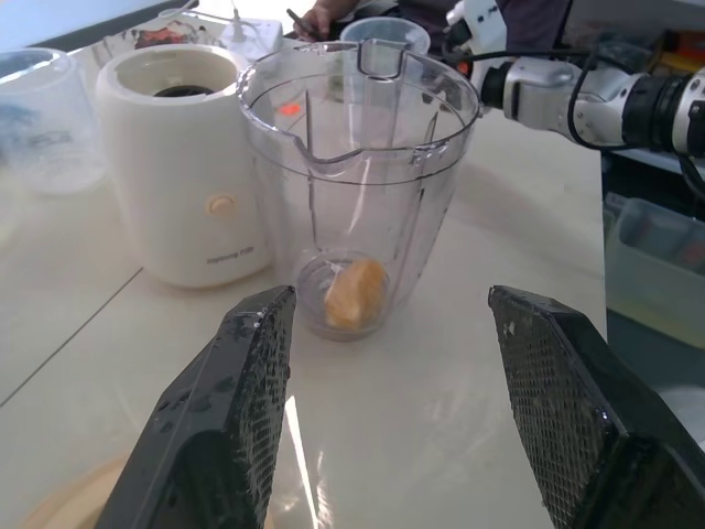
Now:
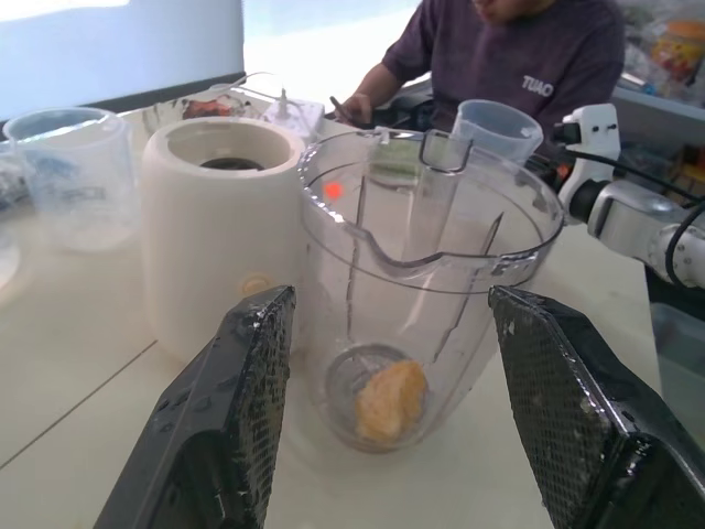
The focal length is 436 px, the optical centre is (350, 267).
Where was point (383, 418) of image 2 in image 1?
[349, 309]
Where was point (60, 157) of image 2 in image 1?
[16, 102]
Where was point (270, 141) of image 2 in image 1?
[217, 65]
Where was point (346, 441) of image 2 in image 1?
[320, 333]
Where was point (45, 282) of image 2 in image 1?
[30, 227]
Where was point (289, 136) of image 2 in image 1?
[235, 58]
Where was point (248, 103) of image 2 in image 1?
[202, 27]
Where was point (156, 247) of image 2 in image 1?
[125, 179]
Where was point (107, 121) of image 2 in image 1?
[57, 61]
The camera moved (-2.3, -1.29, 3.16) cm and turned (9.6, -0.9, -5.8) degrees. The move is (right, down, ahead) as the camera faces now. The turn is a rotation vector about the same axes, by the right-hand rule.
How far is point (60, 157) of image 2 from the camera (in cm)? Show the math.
In image 1: (16, 102)
Lens distortion: small
With the camera's turn undone = (16, 102) rotated by (-9.6, 0.9, 5.8) degrees = (57, 153)
Disparity in y = 153 − 157 = -4 px, too small to triangulate
Estimated depth ≈ 36.5 cm
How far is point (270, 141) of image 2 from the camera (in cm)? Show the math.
In image 1: (217, 65)
Lens distortion: small
With the camera's turn undone = (217, 65) rotated by (-9.6, 0.9, 5.8) degrees = (249, 138)
Disparity in x = 249 − 270 = -21 px
Pixels from centre = 249 − 350 = -101 px
Depth = (focal length × move right − pixels from centre × move ahead) / disparity = (436 × (-2.3) − (-101) × 3.16) / (-21) = (-1002.8 − (-319.16)) / (-21) = -683.64 / (-21) = 32.6 cm
